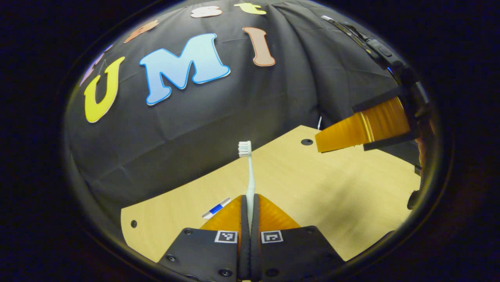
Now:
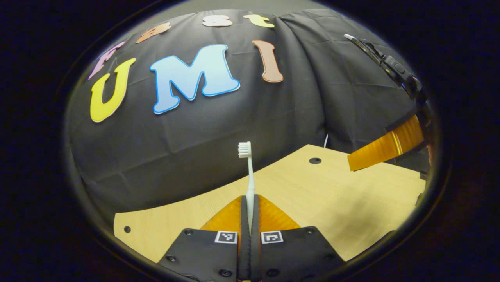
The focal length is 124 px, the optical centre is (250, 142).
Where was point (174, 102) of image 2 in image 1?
[166, 92]
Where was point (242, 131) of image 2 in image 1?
[235, 114]
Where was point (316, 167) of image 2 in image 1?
[308, 149]
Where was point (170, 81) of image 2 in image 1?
[160, 73]
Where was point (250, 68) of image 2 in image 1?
[240, 54]
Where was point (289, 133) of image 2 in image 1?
[282, 115]
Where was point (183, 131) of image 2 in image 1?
[177, 118]
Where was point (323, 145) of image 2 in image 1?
[317, 127]
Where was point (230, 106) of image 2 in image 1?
[221, 91]
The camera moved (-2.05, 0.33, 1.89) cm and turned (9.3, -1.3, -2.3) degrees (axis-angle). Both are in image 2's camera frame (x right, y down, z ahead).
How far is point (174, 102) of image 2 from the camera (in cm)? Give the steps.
Same point in image 1: (166, 92)
Lens distortion: too large to triangulate
Depth ≈ 45.9 cm
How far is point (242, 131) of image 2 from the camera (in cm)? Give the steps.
Same point in image 1: (235, 114)
Lens distortion: small
Without the rotation = (235, 114) rotated by (-9.3, 1.3, 2.3) degrees = (239, 134)
Shift in x = 239 - 242 = -3 px, too small to triangulate
Depth ≈ 59.6 cm
